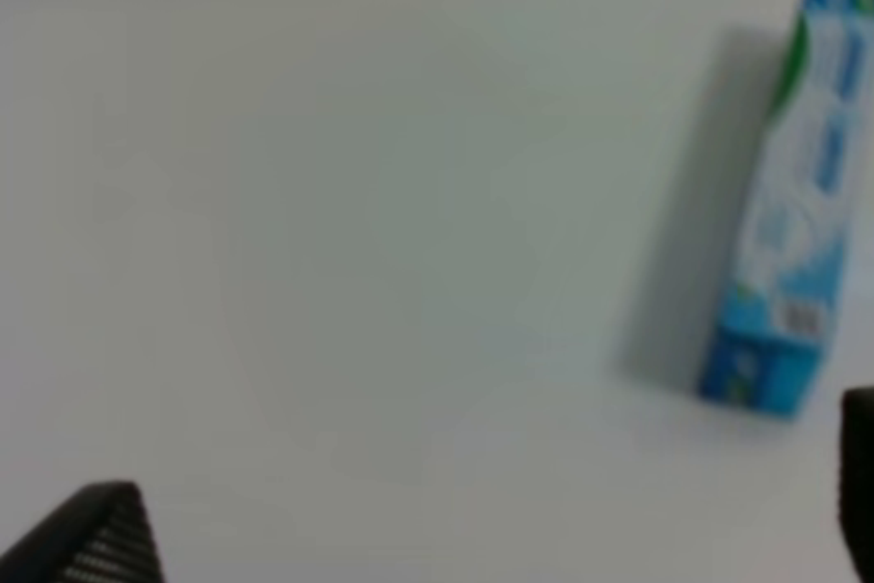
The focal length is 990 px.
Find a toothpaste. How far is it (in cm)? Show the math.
Pixel: (797, 190)
Endpoints: (750, 179), (853, 201)
Size in the image = √((853 - 750)² + (201 - 179)²) = 105 px
True size ≈ 4.1 cm
Depth = focal length · true size / size in the image = 990 · 4.1 / 105 = 38.7 cm
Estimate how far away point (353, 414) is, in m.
0.408
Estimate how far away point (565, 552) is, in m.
0.371
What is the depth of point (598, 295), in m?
0.442
